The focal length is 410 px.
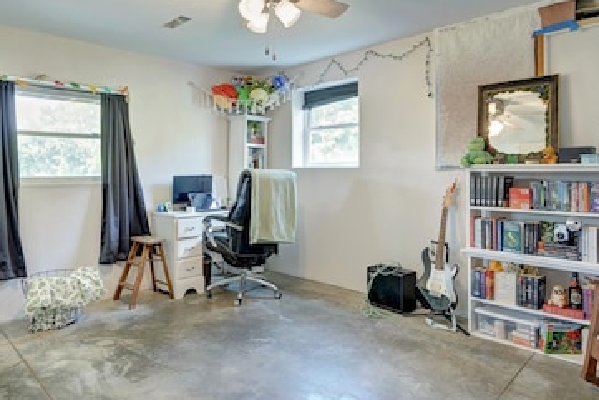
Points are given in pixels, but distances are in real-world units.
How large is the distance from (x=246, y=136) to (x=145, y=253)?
6.02 feet

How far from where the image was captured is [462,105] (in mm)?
3518

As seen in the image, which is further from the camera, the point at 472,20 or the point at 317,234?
the point at 317,234

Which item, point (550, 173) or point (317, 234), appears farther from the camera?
point (317, 234)

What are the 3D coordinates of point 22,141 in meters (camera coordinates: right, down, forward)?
(-2.51, -0.53, 3.41)

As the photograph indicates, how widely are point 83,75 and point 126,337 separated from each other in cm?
243

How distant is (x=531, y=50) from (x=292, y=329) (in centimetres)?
278

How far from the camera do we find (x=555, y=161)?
2.98 meters

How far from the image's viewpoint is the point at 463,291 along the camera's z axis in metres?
3.73

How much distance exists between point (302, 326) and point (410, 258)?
4.21ft

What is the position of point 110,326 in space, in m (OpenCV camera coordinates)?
(-1.54, 0.99, 3.24)

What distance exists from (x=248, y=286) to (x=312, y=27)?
2.68m

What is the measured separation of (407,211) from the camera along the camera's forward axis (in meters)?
3.99

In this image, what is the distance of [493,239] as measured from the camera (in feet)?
10.7

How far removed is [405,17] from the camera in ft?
10.8

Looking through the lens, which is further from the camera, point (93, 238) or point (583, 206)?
point (93, 238)

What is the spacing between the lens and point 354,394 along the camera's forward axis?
2403 mm

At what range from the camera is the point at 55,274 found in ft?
11.6

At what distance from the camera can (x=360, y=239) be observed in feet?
14.2

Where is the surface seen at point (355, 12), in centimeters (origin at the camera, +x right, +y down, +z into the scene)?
(42, -148, 314)

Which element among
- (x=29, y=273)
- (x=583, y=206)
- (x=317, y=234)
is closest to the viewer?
(x=583, y=206)

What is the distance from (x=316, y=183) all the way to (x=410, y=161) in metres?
1.16

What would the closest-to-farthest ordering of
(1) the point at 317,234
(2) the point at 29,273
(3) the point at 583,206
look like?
(3) the point at 583,206
(2) the point at 29,273
(1) the point at 317,234
